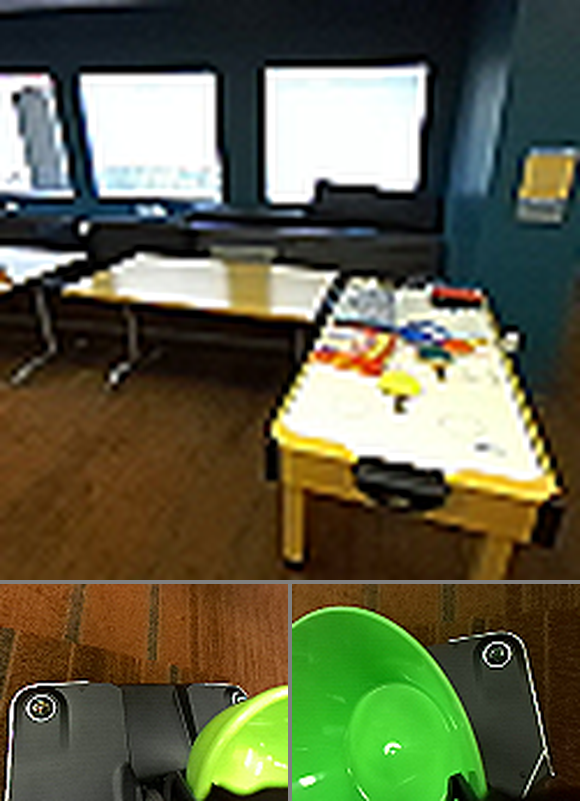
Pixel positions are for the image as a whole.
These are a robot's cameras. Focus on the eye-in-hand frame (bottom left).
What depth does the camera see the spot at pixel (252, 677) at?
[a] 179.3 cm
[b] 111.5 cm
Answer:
[b]
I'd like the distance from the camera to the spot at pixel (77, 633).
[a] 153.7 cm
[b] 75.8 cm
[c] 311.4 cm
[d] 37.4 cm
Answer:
[b]
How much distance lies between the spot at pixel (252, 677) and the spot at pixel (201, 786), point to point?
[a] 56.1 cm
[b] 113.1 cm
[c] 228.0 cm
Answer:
[b]
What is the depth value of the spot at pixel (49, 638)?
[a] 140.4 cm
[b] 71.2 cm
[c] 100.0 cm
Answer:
[b]
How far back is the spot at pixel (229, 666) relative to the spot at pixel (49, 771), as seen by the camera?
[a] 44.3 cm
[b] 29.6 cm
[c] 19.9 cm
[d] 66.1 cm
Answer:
[d]
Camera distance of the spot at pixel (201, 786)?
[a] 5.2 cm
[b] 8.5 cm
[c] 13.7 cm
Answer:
[c]
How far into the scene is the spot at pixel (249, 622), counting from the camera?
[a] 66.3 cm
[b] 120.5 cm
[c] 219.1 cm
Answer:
[b]
